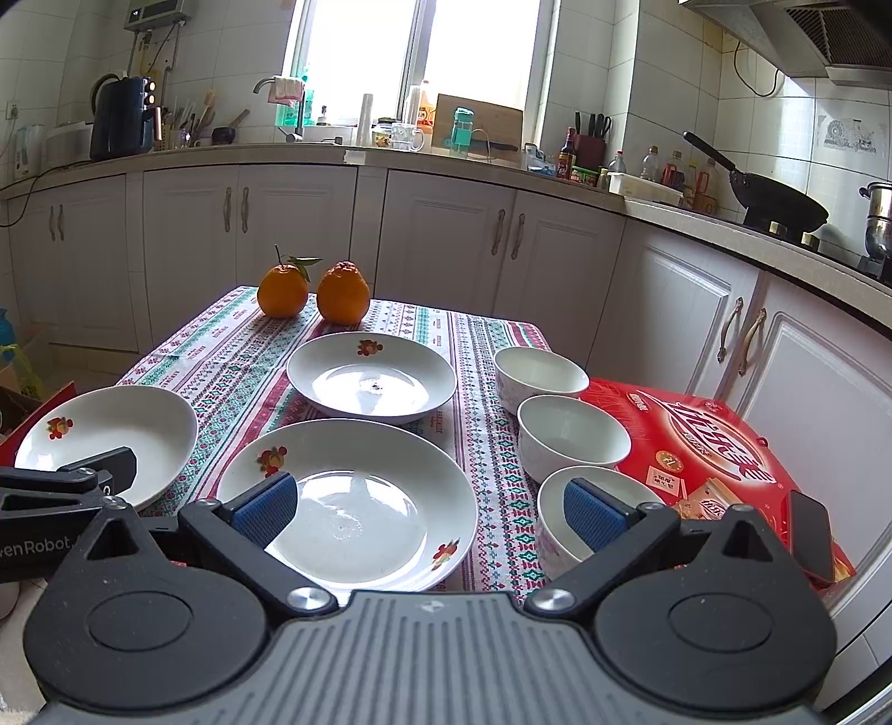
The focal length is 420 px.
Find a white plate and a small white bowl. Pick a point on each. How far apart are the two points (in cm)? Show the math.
White plate: at (367, 376), depth ~ 48.0 cm
Small white bowl: at (562, 431), depth ~ 39.7 cm
Difference across the image ~ 21.2 cm
Depth difference = 48.0 - 39.7 = 8.3 cm
Straight-line distance = sqrt(difference across the image**2 + depth difference**2) = sqrt(21.2**2 + 8.3**2) = 22.8 cm
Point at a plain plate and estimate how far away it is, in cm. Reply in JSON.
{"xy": [146, 419], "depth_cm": 32.2}
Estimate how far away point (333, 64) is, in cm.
134.6
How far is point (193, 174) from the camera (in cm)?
102.1
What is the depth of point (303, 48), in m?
1.27
